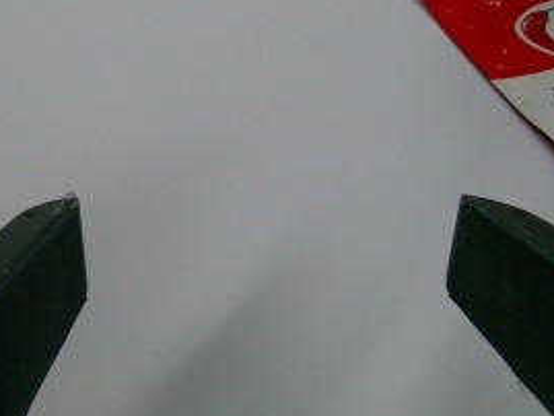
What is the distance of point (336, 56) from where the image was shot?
25.6 centimetres

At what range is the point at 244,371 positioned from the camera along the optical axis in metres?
0.150

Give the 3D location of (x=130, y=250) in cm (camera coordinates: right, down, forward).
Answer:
(-5.9, 1.7, 17.5)

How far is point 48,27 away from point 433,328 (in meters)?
0.274

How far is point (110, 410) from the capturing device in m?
0.140

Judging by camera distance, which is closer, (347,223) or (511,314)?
(511,314)

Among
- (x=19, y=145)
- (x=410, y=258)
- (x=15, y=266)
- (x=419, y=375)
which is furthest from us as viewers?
(x=19, y=145)

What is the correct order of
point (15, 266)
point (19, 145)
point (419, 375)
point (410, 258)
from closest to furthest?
point (15, 266) → point (419, 375) → point (410, 258) → point (19, 145)

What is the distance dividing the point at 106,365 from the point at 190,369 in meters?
0.029

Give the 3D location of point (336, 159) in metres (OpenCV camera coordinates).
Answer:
(0.027, -0.022, 0.209)

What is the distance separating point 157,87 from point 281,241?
11.6 centimetres

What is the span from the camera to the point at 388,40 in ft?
0.878

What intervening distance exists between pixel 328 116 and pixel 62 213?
0.164 meters

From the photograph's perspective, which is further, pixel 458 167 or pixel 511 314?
pixel 458 167

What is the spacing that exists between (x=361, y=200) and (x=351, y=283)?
4.0cm

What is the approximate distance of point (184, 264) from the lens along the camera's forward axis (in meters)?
0.173

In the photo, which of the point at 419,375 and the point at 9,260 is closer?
the point at 9,260

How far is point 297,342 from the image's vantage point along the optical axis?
157mm

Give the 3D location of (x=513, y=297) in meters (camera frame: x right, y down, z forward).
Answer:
(0.041, 0.016, 0.085)

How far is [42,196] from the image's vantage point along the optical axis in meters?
0.187

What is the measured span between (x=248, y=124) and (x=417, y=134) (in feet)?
0.264

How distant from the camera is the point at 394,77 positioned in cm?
24.7

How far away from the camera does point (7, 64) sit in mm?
242
